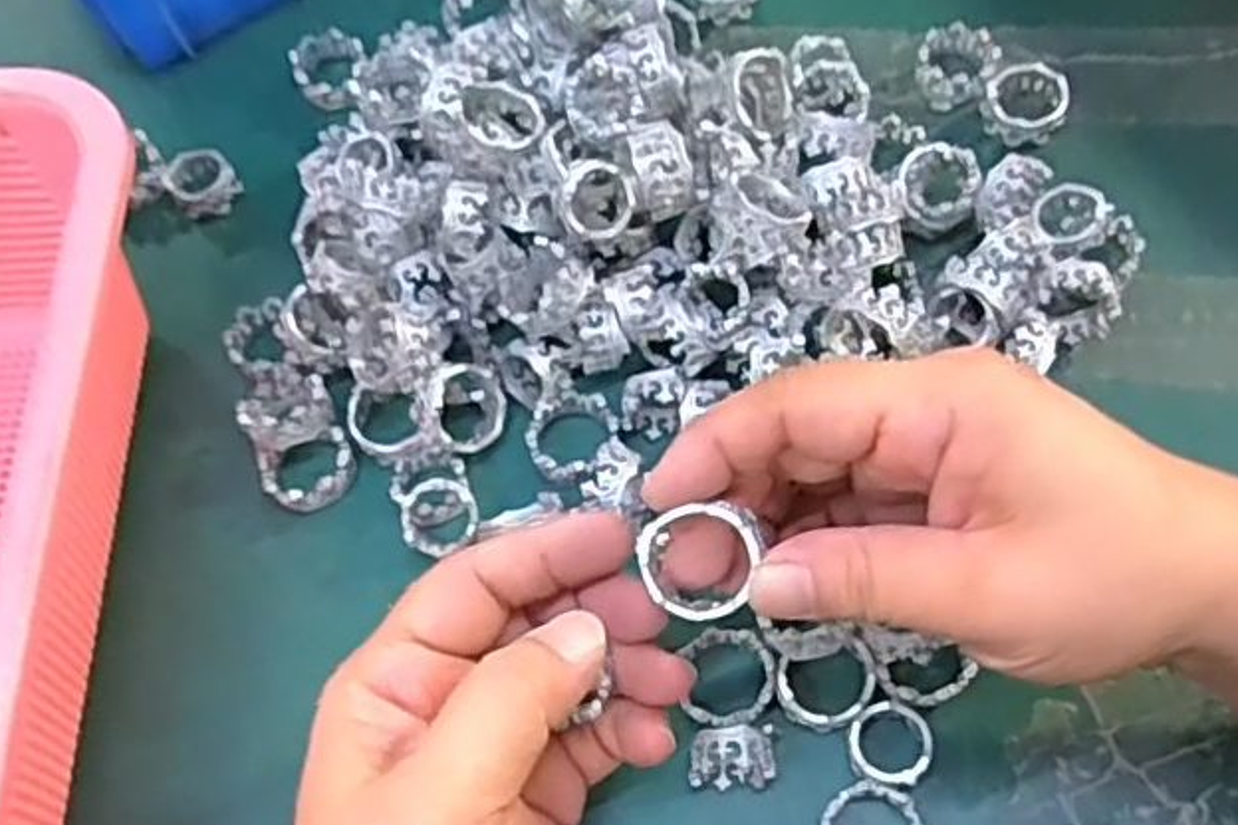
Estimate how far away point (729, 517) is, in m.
0.243
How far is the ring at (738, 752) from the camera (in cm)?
29.6
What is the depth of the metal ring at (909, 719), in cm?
29.5
